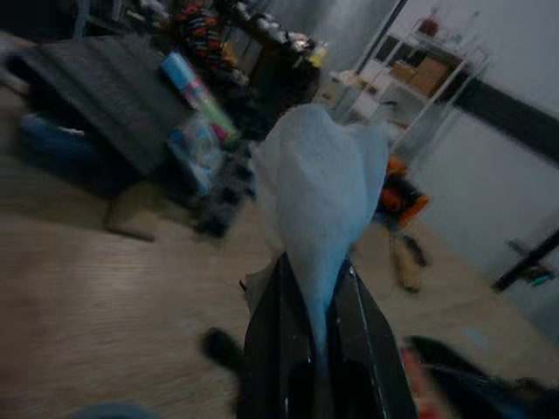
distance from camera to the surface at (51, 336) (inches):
8
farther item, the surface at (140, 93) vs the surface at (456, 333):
surface at (456, 333)
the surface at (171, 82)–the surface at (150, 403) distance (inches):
14
